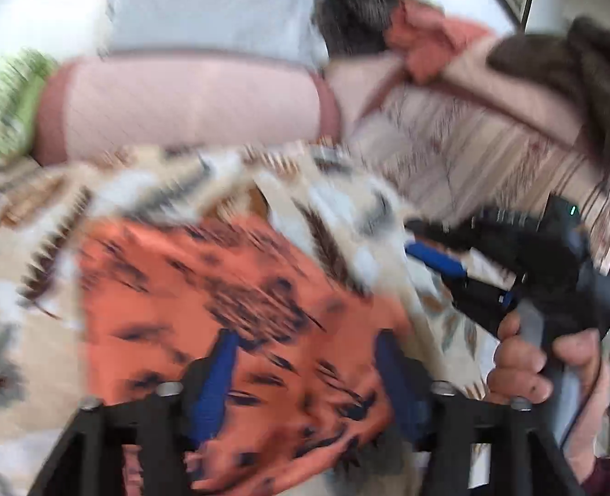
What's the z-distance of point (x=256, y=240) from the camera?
Approx. 28.8cm
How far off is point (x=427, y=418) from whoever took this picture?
Approx. 6.1cm
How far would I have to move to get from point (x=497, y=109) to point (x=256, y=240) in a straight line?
Approx. 64.6cm
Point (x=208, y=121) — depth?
Approx. 54.6cm
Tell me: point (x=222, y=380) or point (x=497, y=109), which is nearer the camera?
Point (x=222, y=380)
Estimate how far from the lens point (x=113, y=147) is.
Approx. 45.1cm
